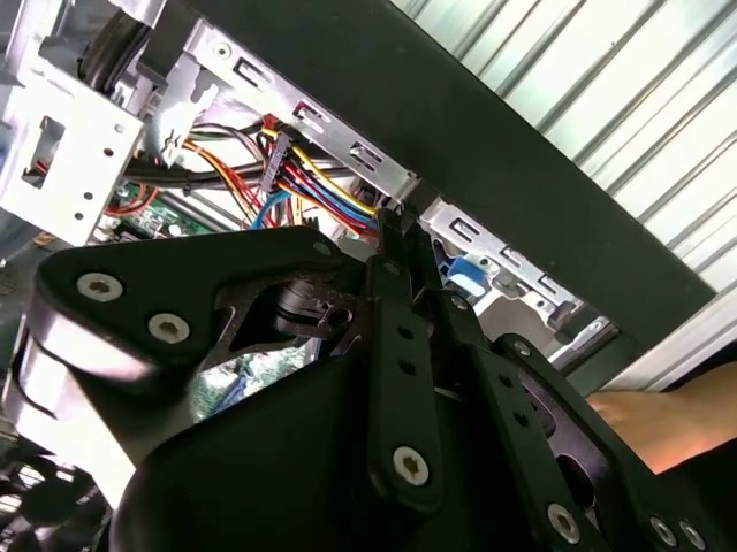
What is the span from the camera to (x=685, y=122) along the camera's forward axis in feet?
1.07

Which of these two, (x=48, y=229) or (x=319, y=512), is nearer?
(x=319, y=512)

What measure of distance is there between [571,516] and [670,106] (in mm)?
348

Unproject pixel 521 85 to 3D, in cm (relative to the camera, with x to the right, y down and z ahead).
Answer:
(10.5, -12.9, 30.9)

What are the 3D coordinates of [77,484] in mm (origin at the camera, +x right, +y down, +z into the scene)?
(-234, 170, 364)

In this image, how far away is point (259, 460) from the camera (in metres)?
0.06

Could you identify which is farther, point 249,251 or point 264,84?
point 264,84

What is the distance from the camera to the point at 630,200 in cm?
35.4

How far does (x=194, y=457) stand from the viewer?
59 mm

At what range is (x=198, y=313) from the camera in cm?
7.6

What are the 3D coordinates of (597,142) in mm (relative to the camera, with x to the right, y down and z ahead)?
(168, -97, 331)

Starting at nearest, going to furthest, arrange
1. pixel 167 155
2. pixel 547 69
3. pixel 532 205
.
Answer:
pixel 532 205 < pixel 167 155 < pixel 547 69

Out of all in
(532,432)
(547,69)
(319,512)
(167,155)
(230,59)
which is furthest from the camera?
(547,69)

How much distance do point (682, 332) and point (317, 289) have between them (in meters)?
0.44

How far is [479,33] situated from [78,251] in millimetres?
291

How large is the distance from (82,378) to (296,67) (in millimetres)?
108

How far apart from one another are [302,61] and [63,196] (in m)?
0.10

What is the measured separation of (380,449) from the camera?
64 mm

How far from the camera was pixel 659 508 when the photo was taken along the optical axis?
3.31 inches

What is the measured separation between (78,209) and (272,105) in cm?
8.6

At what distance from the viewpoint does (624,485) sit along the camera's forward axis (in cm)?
8.6

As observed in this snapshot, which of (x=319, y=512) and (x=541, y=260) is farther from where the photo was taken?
(x=541, y=260)

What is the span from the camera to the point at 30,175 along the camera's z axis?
16.4 centimetres
